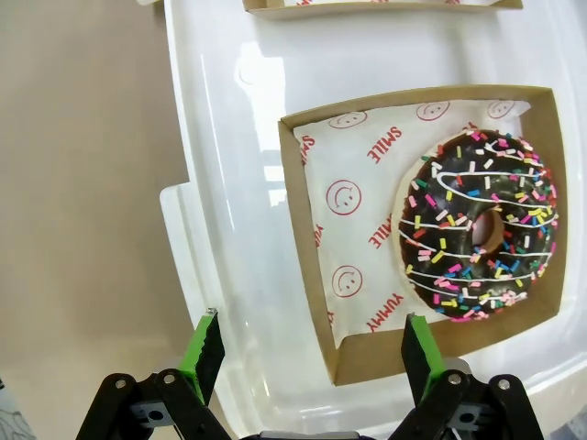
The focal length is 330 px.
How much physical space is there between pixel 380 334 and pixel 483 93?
0.139 meters

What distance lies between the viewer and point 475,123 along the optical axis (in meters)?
0.150

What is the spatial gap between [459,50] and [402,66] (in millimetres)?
38

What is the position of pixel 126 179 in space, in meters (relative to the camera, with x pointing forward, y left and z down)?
(0.171, 0.095, -0.027)

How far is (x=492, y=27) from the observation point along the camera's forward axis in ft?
0.468

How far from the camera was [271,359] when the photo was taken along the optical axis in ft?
0.592

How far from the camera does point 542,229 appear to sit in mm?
131

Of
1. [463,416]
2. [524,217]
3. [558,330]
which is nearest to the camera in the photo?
[463,416]

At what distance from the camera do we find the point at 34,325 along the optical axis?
0.193 meters

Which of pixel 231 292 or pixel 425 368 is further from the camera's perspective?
pixel 231 292

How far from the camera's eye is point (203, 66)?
147mm

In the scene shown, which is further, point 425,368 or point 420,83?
point 420,83

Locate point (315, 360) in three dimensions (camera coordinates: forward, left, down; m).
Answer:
(0.182, -0.012, 0.077)

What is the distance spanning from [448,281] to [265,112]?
117 mm

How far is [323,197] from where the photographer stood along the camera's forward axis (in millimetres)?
163

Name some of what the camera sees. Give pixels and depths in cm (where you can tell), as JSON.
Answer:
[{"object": "sprinkled chocolate donut", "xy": [479, 224]}, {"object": "box", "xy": [306, 237], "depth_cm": 15.7}]

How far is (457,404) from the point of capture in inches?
2.99

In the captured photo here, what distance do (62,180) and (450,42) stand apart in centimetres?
24.0
